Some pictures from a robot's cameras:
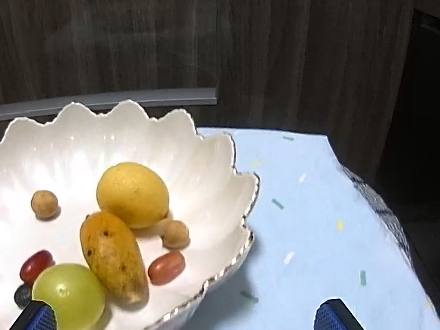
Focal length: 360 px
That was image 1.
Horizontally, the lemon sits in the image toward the left.
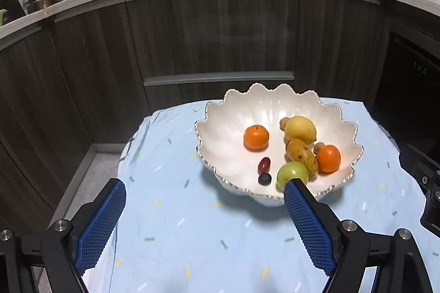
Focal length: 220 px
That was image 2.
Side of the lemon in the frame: right.
